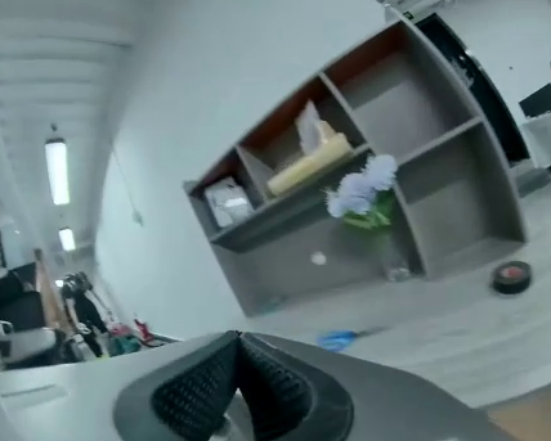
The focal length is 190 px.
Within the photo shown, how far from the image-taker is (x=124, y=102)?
121.5 centimetres

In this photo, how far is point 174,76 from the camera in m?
0.861

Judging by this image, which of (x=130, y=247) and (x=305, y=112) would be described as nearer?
(x=305, y=112)

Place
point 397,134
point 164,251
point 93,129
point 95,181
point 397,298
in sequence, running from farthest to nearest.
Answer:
point 95,181, point 93,129, point 164,251, point 397,134, point 397,298

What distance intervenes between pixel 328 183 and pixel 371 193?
198 mm

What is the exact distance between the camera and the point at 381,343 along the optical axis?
29.6 cm

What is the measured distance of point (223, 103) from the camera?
75.2 centimetres

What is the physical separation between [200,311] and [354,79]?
4.911 ft

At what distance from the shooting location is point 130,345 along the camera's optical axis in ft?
5.574

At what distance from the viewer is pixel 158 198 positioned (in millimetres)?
1182

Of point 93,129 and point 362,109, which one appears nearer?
point 362,109

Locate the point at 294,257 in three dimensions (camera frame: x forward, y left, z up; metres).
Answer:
(0.716, -0.071, -0.137)

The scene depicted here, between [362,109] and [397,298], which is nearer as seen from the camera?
[397,298]

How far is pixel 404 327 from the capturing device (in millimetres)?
307

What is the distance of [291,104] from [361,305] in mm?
556

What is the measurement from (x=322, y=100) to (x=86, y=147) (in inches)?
106.54

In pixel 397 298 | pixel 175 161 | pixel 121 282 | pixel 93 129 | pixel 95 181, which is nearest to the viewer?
pixel 397 298

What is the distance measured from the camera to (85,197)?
2.287 metres

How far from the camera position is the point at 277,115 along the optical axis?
52.2 cm

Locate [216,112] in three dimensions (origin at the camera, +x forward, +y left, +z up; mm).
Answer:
(778, 243, 483)

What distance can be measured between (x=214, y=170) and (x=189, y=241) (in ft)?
1.992

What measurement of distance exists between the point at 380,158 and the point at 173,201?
110.4 cm

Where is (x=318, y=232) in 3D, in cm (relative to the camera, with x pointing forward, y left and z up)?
(65.7, -14.5, -3.8)
